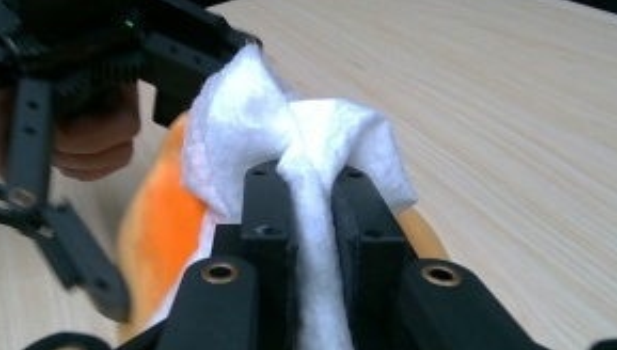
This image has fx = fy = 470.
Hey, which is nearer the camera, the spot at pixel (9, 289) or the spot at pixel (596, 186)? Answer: The closer one is the spot at pixel (9, 289).
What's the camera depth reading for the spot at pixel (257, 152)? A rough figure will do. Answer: Its depth is about 97 mm.
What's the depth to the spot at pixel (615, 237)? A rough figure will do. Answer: About 270 mm.
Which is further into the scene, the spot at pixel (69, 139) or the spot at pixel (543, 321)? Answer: The spot at pixel (543, 321) is more distant.
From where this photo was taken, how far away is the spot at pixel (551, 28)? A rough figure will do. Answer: Maybe 463 mm.
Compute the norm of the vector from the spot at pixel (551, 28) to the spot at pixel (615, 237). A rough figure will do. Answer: Around 267 mm.
